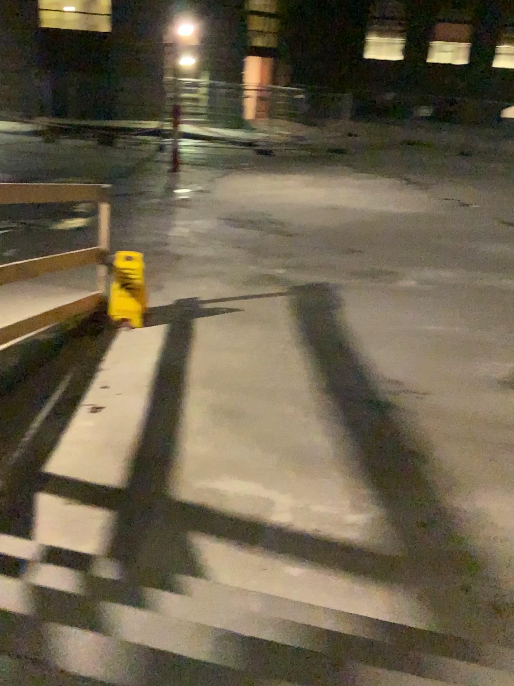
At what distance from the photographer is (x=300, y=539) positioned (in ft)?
11.2

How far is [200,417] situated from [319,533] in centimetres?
133

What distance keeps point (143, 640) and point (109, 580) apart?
0.61 metres

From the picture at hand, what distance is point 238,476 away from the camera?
390 cm

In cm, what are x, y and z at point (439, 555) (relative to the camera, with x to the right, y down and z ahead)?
(91, 106, 336)

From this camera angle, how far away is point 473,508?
3.75 m

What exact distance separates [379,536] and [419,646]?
1.01m

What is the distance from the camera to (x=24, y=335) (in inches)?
186

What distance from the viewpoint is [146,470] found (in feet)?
12.8

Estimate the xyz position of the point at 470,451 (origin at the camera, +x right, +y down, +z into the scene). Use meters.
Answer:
(1.36, 0.69, 4.29)

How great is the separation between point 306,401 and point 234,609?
2354mm

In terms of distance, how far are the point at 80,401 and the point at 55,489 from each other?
1.02m

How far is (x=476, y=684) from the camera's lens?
2.11 meters

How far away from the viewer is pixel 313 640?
7.53 ft

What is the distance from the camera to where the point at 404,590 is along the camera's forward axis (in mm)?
3089

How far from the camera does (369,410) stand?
471 cm

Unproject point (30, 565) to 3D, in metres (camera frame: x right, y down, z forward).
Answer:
(-0.88, 0.86, 2.60)
